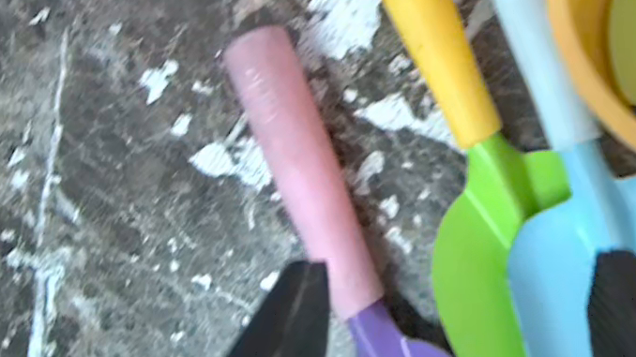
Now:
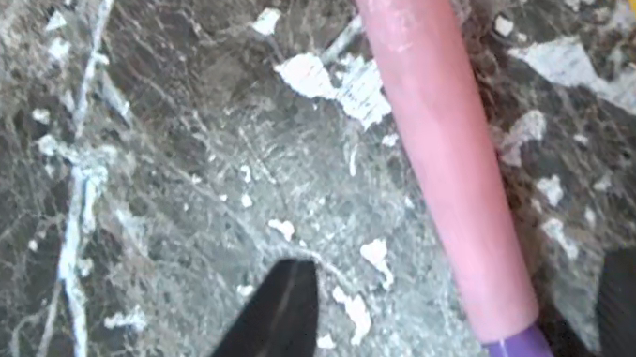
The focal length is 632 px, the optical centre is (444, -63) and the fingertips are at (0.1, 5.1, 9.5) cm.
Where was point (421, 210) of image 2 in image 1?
[301, 242]
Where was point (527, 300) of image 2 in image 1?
[372, 284]
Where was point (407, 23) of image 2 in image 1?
[271, 102]
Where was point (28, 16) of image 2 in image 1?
out of view
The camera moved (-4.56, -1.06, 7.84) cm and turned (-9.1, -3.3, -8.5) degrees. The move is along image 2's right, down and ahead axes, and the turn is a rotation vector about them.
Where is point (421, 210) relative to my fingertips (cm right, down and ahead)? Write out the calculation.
Same point in image 1: (301, 242)
Lens distortion: small
With the camera's turn undone = (301, 242) rotated by (9.1, 3.3, 8.5) degrees = (313, 104)
Shift in x = 313 − 421 = -108 px
Pixels from centre = 313 − 444 = -131 px
Depth = (focal length × move right − pixels from centre × move ahead) / shift = (632 × (-4.56) − (-131) × 7.84) / (-108) = (-2881.92 − (-1027.04)) / (-108) = -1854.88 / (-108) = 17.2 cm
Right of the camera ≈ -0.6 cm
Down from the camera ≈ 6.9 cm
Offset = (right, down, depth) − fingertips = (-0.6, 6.9, 17.2) − (0.1, 5.1, 9.5) = (-0.7, 1.8, 7.7) cm
If I closed now, would that point be between the fingertips? no
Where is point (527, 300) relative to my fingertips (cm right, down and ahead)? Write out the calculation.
Same point in image 1: (372, 284)
Lens distortion: small
With the camera's turn undone = (372, 284) rotated by (9.1, 3.3, 8.5) degrees = (373, 151)
Shift in x = 373 − 527 = -154 px
Pixels from centre = 373 − 444 = -71 px
Depth = (focal length × move right − pixels from centre × move ahead) / shift = (632 × (-4.56) − (-71) × 7.84) / (-154) = (-2881.92 − (-556.64)) / (-154) = -2325.28 / (-154) = 15.1 cm
Right of the camera ≈ 2.0 cm
Down from the camera ≈ 8.1 cm
Offset = (right, down, depth) − fingertips = (2.0, 8.1, 15.1) − (0.1, 5.1, 9.5) = (1.9, 3.0, 5.6) cm
If I closed now, would that point be between the fingertips? no
